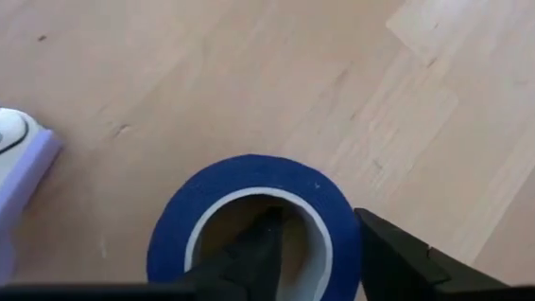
1. how far left right up down to get on the purple staple remover
(in cm) Format: JSON Use signs: + is right and down.
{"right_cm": -7.9, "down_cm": -3.4}
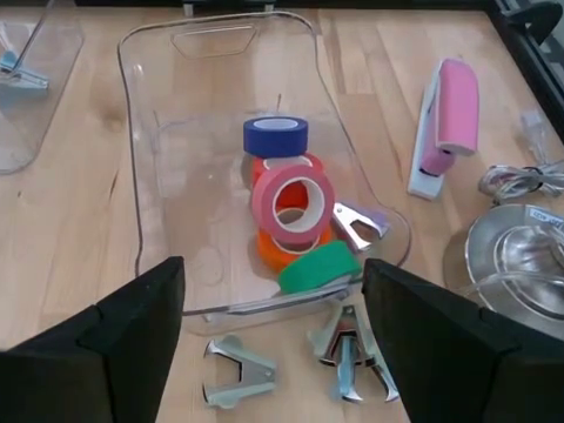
2. how far left right up down to get on the pink stapler
(in cm) Format: JSON Use signs: + is right and down.
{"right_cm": 17.1, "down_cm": -1.1}
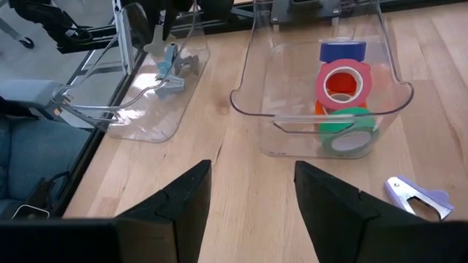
3. how far left right up down to get on the purple staple remover
(in cm) Format: JSON Use signs: + is right and down.
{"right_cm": 16.9, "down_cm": 9.0}
